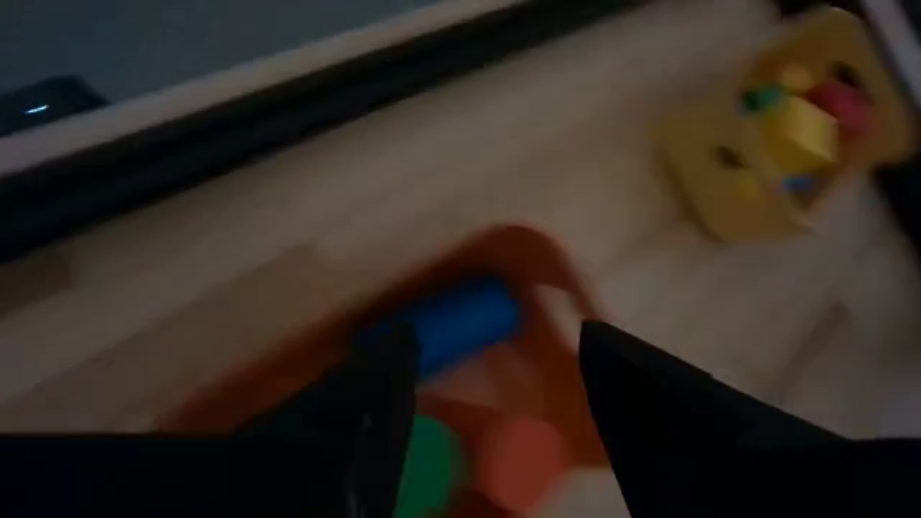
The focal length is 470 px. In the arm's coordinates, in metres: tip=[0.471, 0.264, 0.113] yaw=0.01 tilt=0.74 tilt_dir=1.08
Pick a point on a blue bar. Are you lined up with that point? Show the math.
Blue bar: pixel (464, 320)
Spot straight below the gripper: (394, 369)
Offset right in the image ≈ 0.018 m
Offset up in the image ≈ 0.018 m
Image right, in the arm's axes = (cos(yaw), sin(yaw)) = (cos(0.01), sin(0.01)) = (1.000, 0.010)
Image up, in the arm's axes = (-sin(yaw), cos(yaw)) = (-0.010, 1.000)
Move = offset right × image right + offset up × image up = 0.018 × (1.000, 0.010) + 0.018 × (-0.010, 1.000) = (0.018, 0.018) m
New position = tip + move = (0.471, 0.264) + (0.018, 0.018) = (0.489, 0.282) m
Length of the move = √(0.018² + 0.018²) = 0.025 m
Lined up (within 0.02 m)? 0.025 ≥ 0.02, so no
